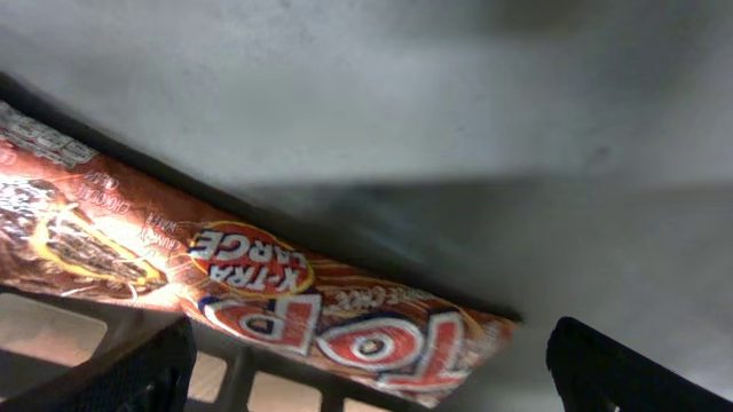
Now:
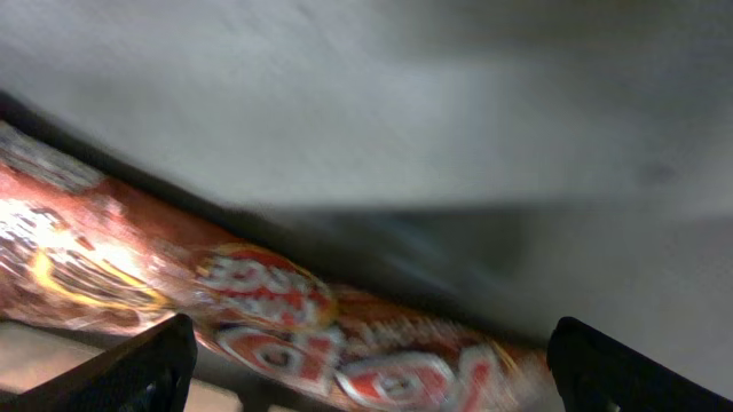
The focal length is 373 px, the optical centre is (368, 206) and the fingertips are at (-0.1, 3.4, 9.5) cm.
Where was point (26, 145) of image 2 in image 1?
[23, 123]
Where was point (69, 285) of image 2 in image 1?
[65, 256]
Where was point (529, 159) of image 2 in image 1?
[495, 138]
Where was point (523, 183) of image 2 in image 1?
[490, 160]
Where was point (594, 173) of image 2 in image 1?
[553, 151]
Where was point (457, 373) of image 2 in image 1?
[426, 334]
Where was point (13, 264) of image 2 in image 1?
[14, 236]
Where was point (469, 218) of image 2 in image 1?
[440, 191]
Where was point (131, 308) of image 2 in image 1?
[123, 281]
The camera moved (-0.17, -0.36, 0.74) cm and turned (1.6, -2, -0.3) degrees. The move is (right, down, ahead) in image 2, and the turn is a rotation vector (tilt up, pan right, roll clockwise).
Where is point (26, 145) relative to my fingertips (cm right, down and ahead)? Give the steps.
Same point in image 1: (23, 123)
Lens distortion: small
Without the rotation = (23, 123) rotated by (-1.6, 2, 0.3) degrees = (49, 135)
Shift in x = 49 - 26 = 23 px
Pixels from centre = 49 - 368 = -319 px
Depth = (focal length * move right - pixels from centre * move ahead) / shift = (373 * (-0.17) - (-319) * 0.74) / 23 = (-63.41 - (-236.06)) / 23 = 172.65 / 23 = 7.5 cm
Right of the camera = (x - centre x) * depth / focal length = (26 - 368) * 7.5 / 373 = -6.9 cm
Down from the camera = (y - centre y) * depth / focal length = (145 - 206) * 7.5 / 373 = -1.2 cm
From the fingertips = (right, down, depth) - fingertips = (-6.9, -1.2, 7.5) - (-0.1, 3.4, 9.5) = (-6.8, -4.6, -2.0) cm
Would closing now pinch that exact spot? no
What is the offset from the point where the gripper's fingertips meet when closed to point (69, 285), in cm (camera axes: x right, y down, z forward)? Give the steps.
Same point in image 1: (65, 256)
Lens distortion: small
Without the rotation = (65, 256) rotated by (-1.6, 2, 0.3) degrees = (85, 264)
Shift in y = 264 - 285 = -21 px
Pixels from centre = 264 - 206 = 58 px
Depth = (focal length * move down - pixels from centre * move ahead) / shift = (373 * (-0.36) - 58 * 0.74) / (-21) = (-134.28 - 42.92) / (-21) = -177.2 / (-21) = 8.4 cm
Right of the camera = (x - centre x) * depth / focal length = (69 - 368) * 8.4 / 373 = -6.7 cm
Down from the camera = (y - centre y) * depth / focal length = (285 - 206) * 8.4 / 373 = 1.8 cm
From the fingertips = (right, down, depth) - fingertips = (-6.7, 1.8, 8.4) - (-0.1, 3.4, 9.5) = (-6.6, -1.6, -1.1) cm
Would closing now pinch that exact spot? no
